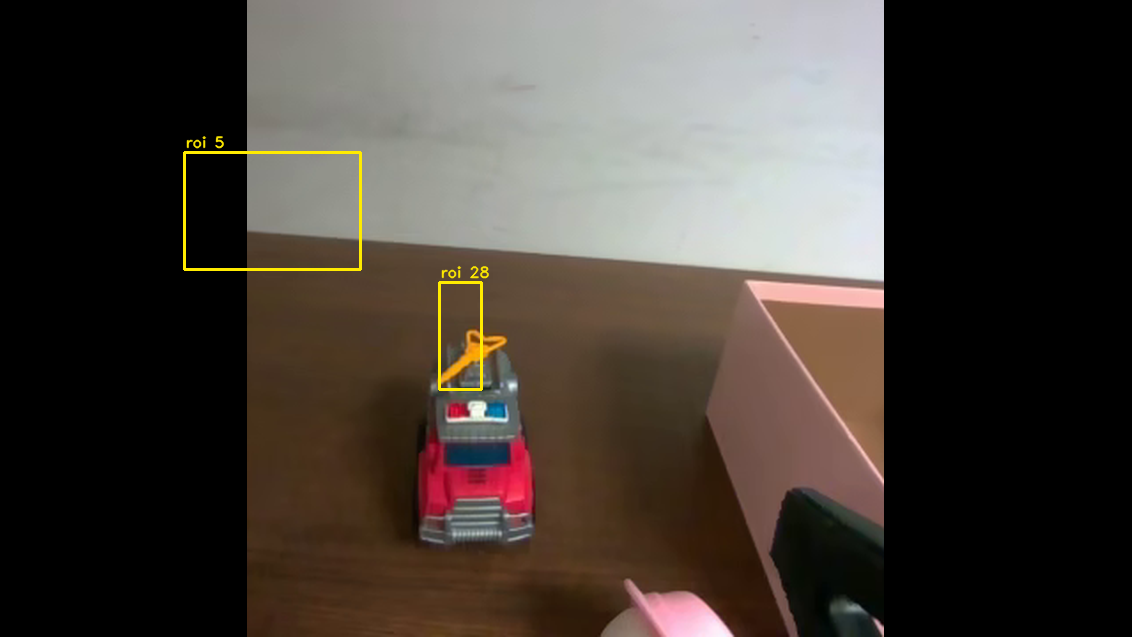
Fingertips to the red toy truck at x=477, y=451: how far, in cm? 18.7 centimeters
